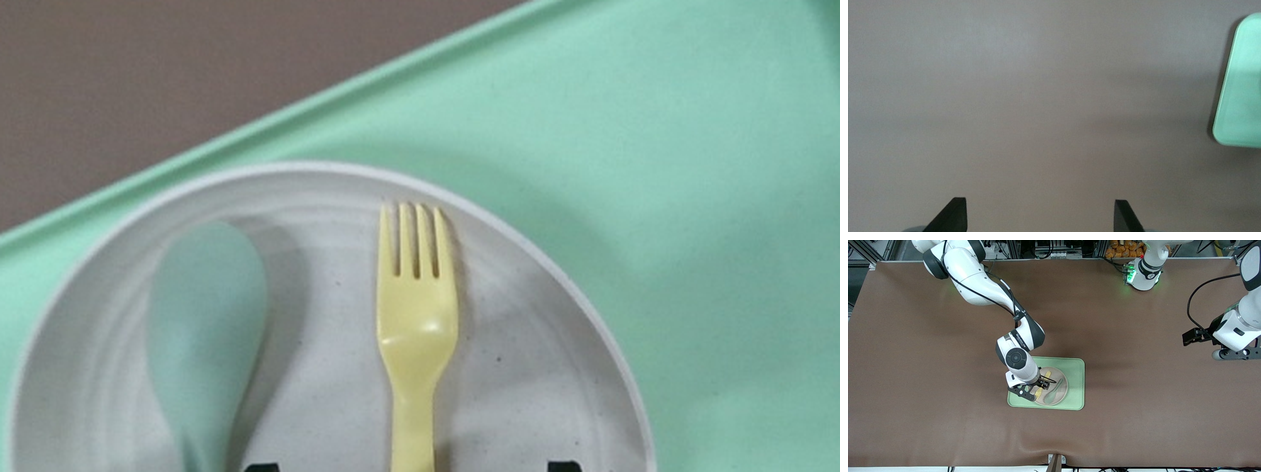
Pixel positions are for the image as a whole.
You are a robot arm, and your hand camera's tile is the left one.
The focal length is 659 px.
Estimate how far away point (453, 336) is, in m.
0.200
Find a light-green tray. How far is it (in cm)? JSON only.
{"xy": [726, 159], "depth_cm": 19.6}
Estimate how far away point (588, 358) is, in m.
0.193
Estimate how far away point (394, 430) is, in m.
0.208
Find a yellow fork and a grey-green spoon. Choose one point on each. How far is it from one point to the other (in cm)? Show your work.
Yellow fork: at (416, 384), depth ≈ 20.4 cm
Grey-green spoon: at (207, 331), depth ≈ 19.2 cm
Gap in the image plane ≈ 6.3 cm
Depth gap = 20.4 − 19.2 = 1.2 cm
Straight-line distance = √(gap in the image plane² + depth gap²) = √(6.3² + 1.2²) = 6.4 cm
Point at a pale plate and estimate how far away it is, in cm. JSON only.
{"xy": [564, 367], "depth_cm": 20.2}
